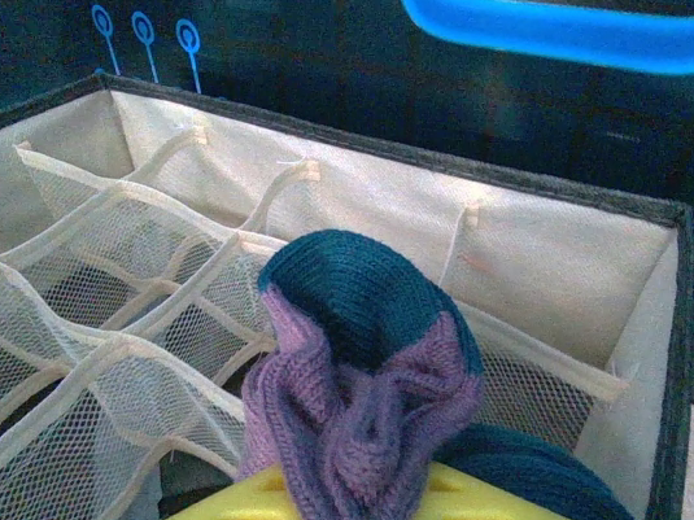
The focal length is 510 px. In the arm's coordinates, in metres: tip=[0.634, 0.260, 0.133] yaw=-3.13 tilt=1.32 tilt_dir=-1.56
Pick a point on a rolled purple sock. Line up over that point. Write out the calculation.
Rolled purple sock: pixel (361, 387)
Where the gripper would land: (363, 489)
Error right in the picture ~ -0.001 m
Error up in the picture ~ 0.009 m
Picture right, in the arm's axes = (cos(yaw), sin(yaw)) = (cos(-3.13), sin(-3.13)) = (-1.000, -0.012)
Picture up, in the arm's axes = (-sin(yaw), cos(yaw)) = (0.012, -1.000)
Move = error right * picture right + error up * picture up = -0.001 * (-1.000, -0.012) + 0.009 * (0.012, -1.000) = (0.001, -0.009) m
Target = tip + move = (0.634, 0.260) + (0.001, -0.009) = (0.635, 0.251) m
Distance to move = sqrt(0.001**2 + (-0.009)**2) = 0.009 m
Lined up before moving (within 0.02 m)? 0.009 < 0.02, so yes
